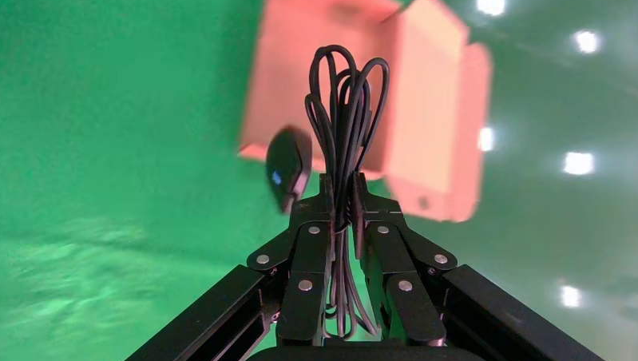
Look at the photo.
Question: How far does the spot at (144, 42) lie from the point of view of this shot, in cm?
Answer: About 38.2 cm.

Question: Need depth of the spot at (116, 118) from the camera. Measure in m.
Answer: Somewhere near 0.368 m.

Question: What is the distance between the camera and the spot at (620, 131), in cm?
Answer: The camera is 73.9 cm from the spot at (620, 131).

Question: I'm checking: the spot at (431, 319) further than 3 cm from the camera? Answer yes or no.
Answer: yes

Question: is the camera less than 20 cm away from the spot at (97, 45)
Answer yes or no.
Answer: no

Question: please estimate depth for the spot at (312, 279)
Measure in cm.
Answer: 9.0 cm.

